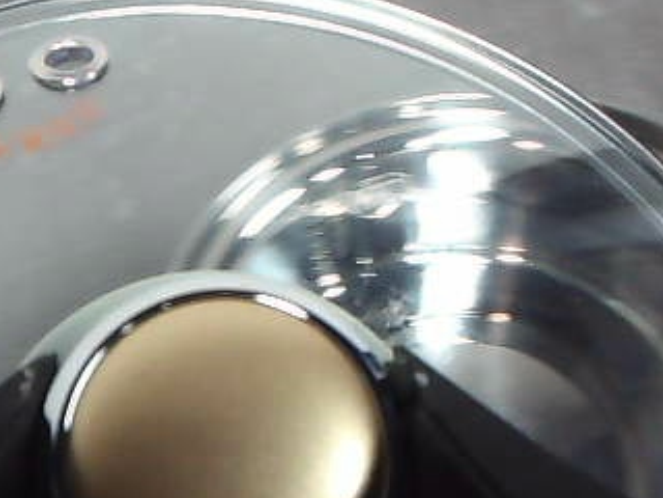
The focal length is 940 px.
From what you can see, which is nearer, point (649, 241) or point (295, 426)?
point (295, 426)

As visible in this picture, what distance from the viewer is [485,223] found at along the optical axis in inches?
7.70

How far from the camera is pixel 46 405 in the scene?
0.373 feet

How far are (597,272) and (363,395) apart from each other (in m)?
0.093

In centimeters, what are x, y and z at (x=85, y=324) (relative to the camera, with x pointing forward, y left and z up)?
(11.7, 3.1, -1.0)

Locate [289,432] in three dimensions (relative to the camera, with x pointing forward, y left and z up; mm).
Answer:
(108, 5, -21)

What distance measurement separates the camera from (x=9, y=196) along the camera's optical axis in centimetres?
19.8

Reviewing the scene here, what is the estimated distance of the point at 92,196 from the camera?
0.197 meters

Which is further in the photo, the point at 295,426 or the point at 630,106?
the point at 630,106

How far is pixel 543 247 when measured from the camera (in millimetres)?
194

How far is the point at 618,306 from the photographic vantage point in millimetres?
189

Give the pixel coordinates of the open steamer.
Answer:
[519,295]

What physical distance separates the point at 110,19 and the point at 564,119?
0.099m

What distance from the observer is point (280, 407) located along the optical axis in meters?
0.109

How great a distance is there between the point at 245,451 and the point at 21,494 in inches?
1.04

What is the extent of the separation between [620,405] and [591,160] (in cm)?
4.7

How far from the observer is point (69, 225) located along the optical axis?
195 mm
